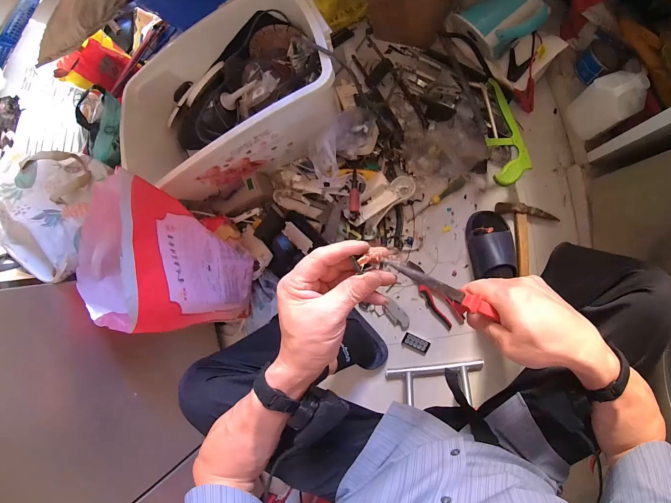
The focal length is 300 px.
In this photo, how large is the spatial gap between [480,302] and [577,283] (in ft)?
0.762

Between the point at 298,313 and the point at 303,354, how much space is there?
0.121 feet

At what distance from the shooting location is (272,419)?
0.930 ft

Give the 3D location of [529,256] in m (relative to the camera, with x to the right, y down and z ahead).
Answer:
(0.476, 0.009, 0.635)

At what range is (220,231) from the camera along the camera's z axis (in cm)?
68.4

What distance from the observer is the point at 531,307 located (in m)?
0.219

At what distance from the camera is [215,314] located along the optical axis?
57.6 cm

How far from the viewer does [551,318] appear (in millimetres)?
209

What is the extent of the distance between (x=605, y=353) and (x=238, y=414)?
387mm

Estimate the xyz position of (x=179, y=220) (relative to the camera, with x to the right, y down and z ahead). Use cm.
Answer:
(-30.6, -6.3, 53.5)

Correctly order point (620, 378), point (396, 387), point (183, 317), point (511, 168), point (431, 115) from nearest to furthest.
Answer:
point (620, 378)
point (183, 317)
point (511, 168)
point (431, 115)
point (396, 387)

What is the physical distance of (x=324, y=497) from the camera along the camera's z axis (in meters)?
0.360

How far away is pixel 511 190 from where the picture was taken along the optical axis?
655mm

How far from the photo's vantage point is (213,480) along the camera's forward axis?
0.270 meters

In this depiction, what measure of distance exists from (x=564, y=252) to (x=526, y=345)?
31.8 centimetres

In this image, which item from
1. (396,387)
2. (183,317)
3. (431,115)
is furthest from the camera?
(396,387)

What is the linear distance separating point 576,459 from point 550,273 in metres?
0.313

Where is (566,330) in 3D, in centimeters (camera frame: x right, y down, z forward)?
(20.0, 6.9, 19.9)

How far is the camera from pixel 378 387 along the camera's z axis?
755 mm

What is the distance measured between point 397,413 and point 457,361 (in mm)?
369

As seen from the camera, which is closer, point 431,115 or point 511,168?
point 511,168

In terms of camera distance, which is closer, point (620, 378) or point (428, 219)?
point (620, 378)

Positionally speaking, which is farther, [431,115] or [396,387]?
[396,387]
